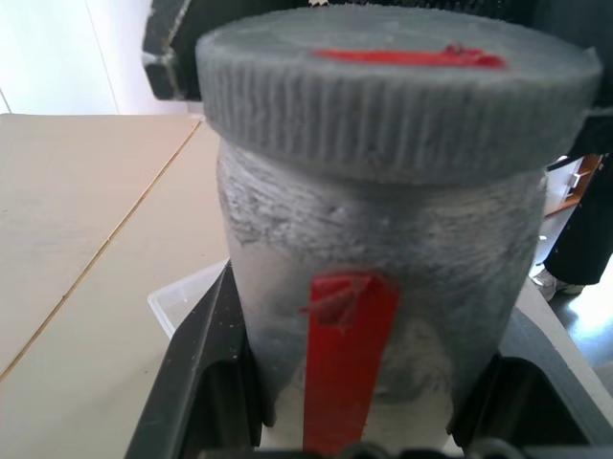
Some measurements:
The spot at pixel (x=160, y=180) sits 45.6 cm from the camera.
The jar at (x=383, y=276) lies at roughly 5.8 cm from the camera.
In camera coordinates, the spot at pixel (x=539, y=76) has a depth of 4.5 cm.
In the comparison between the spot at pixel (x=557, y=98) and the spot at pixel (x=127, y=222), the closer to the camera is the spot at pixel (x=557, y=98).
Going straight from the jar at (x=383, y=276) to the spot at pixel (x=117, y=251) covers 34.0 cm.
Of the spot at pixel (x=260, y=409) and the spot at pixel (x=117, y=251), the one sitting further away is the spot at pixel (x=117, y=251).
